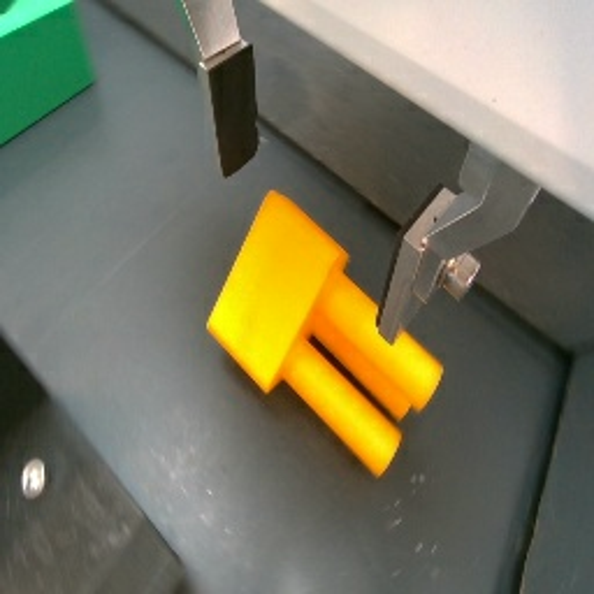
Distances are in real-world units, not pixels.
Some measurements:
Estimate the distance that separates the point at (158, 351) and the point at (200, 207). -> Around 3.4 inches.
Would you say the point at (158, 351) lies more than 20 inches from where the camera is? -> no
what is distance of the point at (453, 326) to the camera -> The camera is 9.1 inches from the point at (453, 326).
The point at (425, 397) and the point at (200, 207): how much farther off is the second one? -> Just about 3.8 inches.
